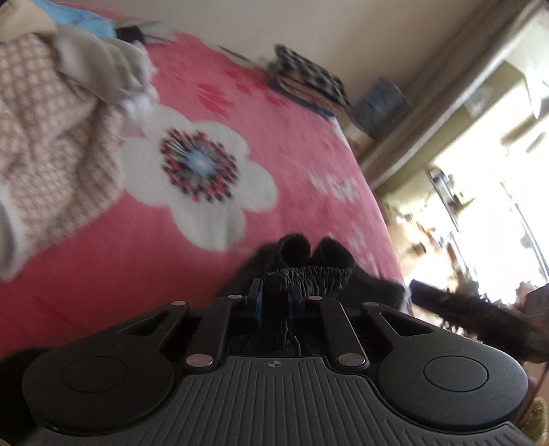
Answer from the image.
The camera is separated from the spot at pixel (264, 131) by 48.7 cm.
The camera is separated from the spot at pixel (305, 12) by 106.2 cm.
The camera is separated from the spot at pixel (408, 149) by 145.0 cm.
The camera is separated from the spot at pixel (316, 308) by 9.6 cm.
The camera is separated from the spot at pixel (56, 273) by 15.9 cm.
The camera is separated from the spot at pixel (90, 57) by 12.6 cm.
